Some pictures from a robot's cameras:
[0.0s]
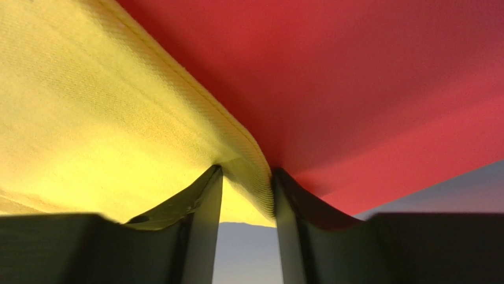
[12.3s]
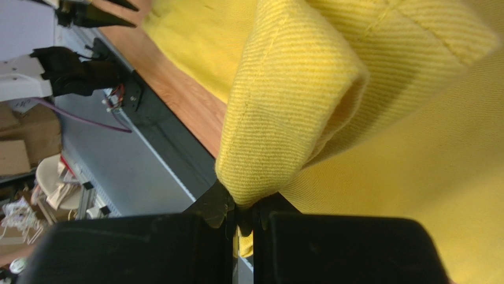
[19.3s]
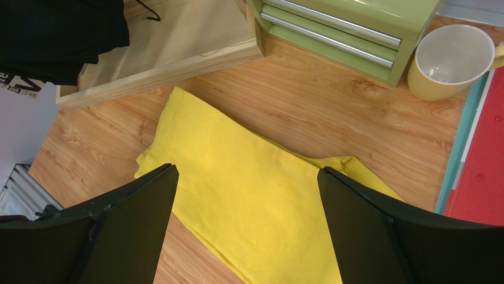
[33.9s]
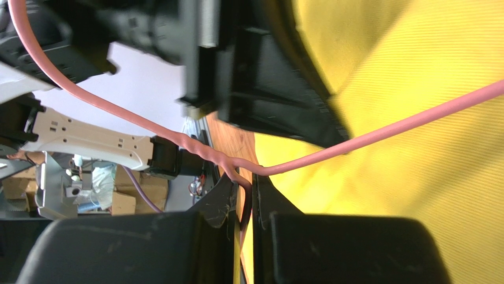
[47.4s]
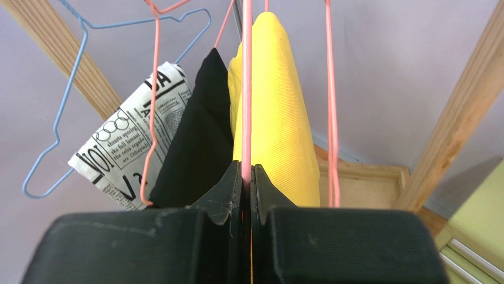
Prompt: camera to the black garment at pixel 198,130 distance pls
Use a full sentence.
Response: The distance from the camera to the black garment at pixel 198,130 comes out to 37.2 cm.

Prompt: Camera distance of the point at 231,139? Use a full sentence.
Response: In this image, the depth of the point at 231,139 is roughly 40.4 cm.

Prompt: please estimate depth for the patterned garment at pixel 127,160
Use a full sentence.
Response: The z-distance from the camera to the patterned garment at pixel 127,160 is 40.6 cm.

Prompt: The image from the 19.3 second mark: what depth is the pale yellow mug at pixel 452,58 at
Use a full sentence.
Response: The image puts the pale yellow mug at pixel 452,58 at a depth of 35.0 cm.

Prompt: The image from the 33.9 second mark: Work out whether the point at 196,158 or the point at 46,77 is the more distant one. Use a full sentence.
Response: Between the point at 196,158 and the point at 46,77, the more distant from the lens is the point at 196,158.

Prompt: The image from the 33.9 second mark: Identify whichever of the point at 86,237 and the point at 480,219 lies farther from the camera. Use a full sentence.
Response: Checking the point at 86,237 against the point at 480,219, the farther from the camera turns out to be the point at 480,219.

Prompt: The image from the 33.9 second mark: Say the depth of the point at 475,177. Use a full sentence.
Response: The estimated depth of the point at 475,177 from the camera is 11.2 cm.

